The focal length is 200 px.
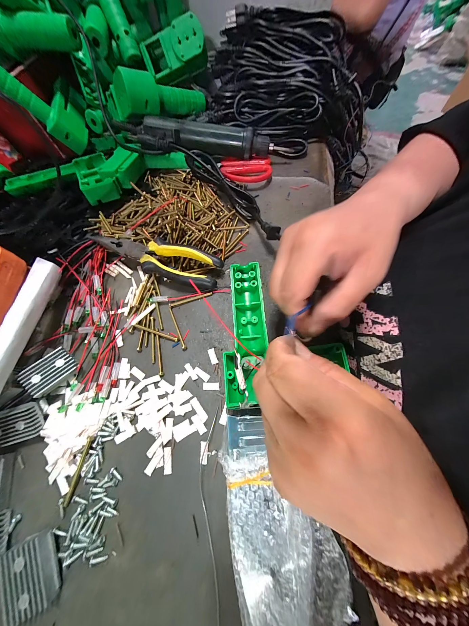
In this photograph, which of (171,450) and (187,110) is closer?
(171,450)

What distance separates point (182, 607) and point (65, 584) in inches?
3.86

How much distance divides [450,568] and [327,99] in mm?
582

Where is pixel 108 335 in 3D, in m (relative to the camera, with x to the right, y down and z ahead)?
(-0.154, 0.028, 0.242)

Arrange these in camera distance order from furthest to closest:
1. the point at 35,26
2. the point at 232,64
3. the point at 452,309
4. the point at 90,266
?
the point at 232,64, the point at 35,26, the point at 90,266, the point at 452,309

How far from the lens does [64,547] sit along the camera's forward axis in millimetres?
167

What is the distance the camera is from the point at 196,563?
0.518 feet

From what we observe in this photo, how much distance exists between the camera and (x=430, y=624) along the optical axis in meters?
0.084

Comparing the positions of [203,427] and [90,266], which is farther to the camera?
[90,266]

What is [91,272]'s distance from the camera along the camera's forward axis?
0.256 metres

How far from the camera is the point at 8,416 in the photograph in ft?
0.638

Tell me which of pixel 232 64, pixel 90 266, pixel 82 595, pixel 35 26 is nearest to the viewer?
pixel 82 595

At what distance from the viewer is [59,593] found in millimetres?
157

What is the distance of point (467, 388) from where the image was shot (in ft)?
0.393

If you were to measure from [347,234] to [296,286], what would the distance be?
0.043 meters

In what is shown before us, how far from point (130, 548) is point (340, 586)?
16.5cm

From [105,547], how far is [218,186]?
0.437 meters

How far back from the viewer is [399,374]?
0.504ft

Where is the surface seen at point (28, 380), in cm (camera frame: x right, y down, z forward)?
(-21.1, 7.0, 20.3)

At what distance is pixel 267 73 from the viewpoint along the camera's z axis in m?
0.370

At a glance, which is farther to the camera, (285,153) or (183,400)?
(285,153)

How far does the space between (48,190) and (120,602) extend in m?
0.492

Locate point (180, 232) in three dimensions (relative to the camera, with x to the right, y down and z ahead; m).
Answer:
(-0.079, -0.117, 0.287)
